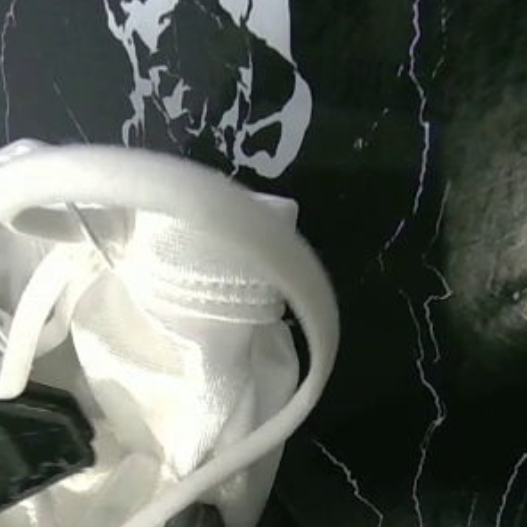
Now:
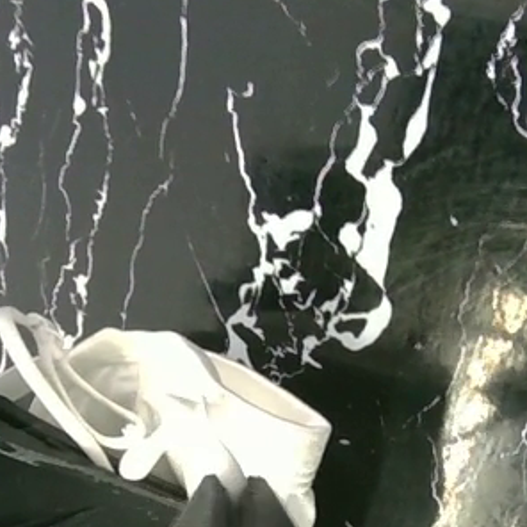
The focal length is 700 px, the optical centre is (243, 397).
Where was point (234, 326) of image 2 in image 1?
hidden
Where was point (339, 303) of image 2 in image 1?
[240, 109]
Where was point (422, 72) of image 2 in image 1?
out of view
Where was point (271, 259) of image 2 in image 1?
[146, 71]
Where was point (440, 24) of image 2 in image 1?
out of view
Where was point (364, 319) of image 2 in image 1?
[277, 123]
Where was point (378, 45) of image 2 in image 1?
out of view
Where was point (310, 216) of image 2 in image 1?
out of view
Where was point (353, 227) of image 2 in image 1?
out of view
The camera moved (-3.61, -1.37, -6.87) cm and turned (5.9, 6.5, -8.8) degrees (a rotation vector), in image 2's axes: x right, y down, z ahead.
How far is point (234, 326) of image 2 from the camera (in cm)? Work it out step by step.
In image 1: hidden, so can't triangulate
Depth ≈ 23.3 cm
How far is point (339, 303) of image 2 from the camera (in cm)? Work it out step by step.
In image 1: (240, 109)
Lens distortion: small
Without the rotation = (240, 109) rotated by (-5.9, -6.5, 8.8) degrees = (199, 186)
Disparity in x = 199 - 339 = -140 px
Pixels from centre = 199 - 243 = -44 px
Depth = (focal length · move right - pixels from centre · move ahead) / disparity = (700 · (-3.61) - (-44) · (-6.87)) / (-140) = (-2527 - 302.28) / (-140) = -2829.28 / (-140) = 20.2 cm
